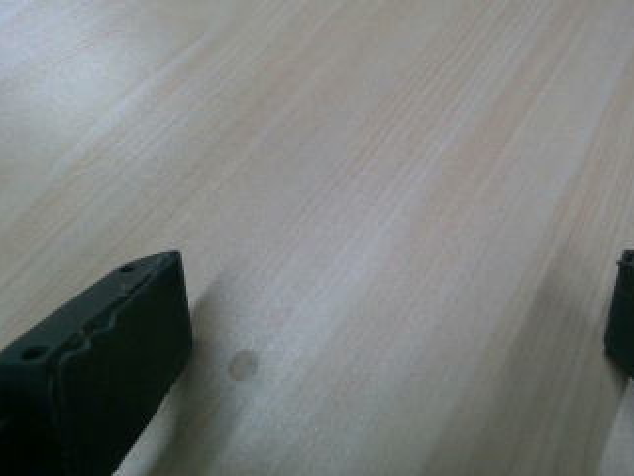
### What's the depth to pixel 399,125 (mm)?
123

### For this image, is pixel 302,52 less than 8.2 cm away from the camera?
nope

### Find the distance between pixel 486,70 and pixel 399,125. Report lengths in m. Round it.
0.04

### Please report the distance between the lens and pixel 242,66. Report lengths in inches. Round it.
5

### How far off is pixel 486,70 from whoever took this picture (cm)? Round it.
13

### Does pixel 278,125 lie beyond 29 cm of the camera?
nope

